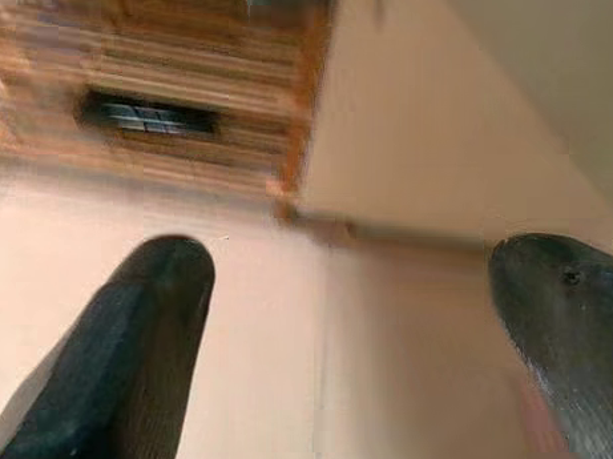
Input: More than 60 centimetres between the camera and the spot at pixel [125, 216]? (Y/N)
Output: Y
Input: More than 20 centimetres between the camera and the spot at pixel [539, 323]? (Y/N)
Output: N
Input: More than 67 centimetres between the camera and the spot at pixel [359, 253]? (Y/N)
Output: Y
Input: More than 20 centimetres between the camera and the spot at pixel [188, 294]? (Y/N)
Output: N
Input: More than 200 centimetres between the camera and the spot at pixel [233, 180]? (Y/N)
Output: N
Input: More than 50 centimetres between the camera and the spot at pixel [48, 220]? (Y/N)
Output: Y
